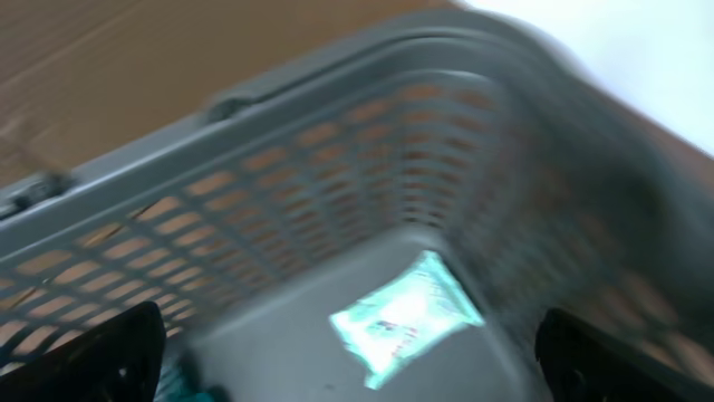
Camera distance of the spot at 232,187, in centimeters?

About 22.1 cm.

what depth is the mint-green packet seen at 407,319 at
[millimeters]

About 367 mm.

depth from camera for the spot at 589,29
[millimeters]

About 455 mm.

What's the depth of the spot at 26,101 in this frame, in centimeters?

About 52.8 cm.

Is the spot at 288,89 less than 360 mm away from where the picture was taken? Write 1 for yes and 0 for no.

1

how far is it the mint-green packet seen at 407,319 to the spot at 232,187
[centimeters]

About 23.2 cm.

